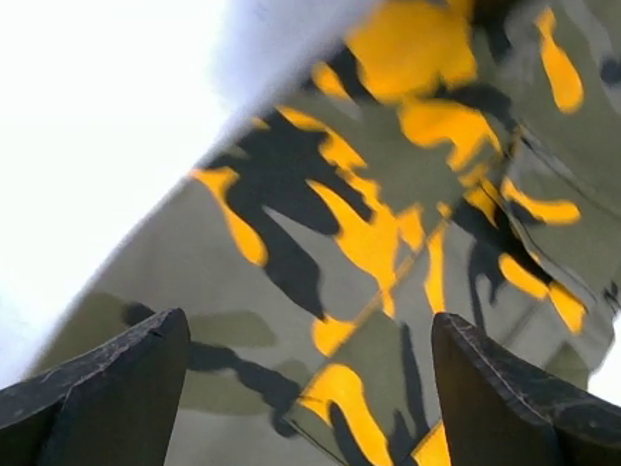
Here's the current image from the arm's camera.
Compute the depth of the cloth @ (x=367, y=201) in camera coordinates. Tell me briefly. Close to 28.8 cm.
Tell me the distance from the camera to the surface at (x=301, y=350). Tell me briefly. 28.0 cm, roughly.
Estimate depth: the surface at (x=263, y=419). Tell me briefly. Looks like 27.5 cm.
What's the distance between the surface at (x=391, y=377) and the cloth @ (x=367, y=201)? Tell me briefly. Looks like 9.6 cm.
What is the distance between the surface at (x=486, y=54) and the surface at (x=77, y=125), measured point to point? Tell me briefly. roughly 21.4 cm
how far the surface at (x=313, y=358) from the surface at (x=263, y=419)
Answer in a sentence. They're about 3.9 cm apart.
